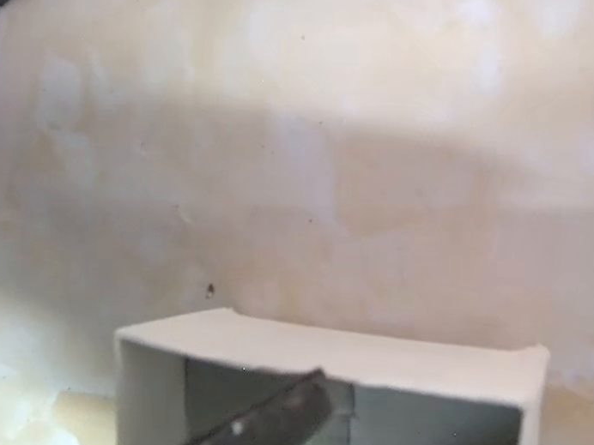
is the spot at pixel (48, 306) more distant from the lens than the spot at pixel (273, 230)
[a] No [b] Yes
b
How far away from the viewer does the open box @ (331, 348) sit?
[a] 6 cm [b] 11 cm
b
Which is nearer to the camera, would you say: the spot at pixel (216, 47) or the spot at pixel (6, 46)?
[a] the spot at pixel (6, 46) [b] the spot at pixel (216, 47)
b
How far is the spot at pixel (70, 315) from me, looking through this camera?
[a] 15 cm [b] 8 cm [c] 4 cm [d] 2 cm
a
